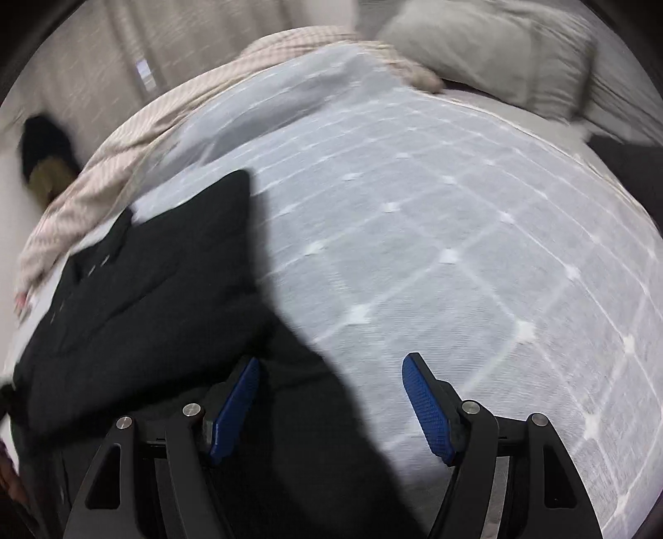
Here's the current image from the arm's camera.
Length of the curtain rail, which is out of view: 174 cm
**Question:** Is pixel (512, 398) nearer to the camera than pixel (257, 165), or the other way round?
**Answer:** pixel (512, 398)

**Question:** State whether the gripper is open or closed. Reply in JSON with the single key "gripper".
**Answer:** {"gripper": "open"}

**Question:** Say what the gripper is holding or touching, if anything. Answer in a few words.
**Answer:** Nothing clearly gripped

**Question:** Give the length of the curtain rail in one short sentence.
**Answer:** The curtain rail is 174 cm long.

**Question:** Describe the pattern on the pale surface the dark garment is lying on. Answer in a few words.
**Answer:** White diamond grid lines

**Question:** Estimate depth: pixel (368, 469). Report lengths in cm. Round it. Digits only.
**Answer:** 9

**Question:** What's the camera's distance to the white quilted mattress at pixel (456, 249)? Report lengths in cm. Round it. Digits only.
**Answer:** 15

